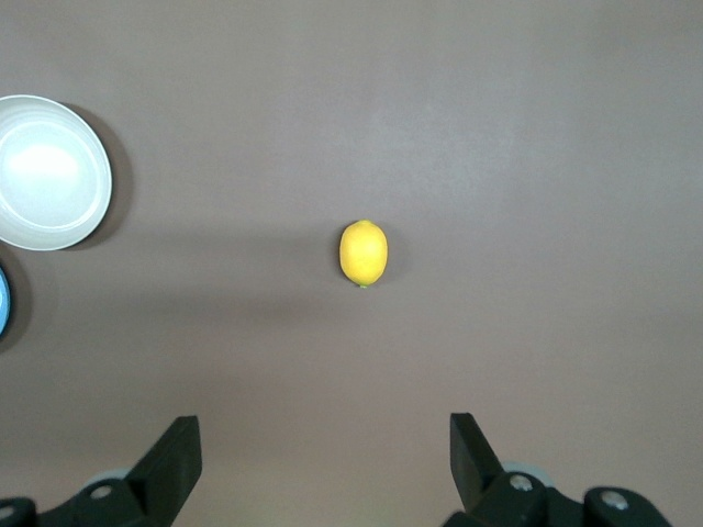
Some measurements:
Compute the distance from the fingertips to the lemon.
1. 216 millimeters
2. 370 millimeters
2
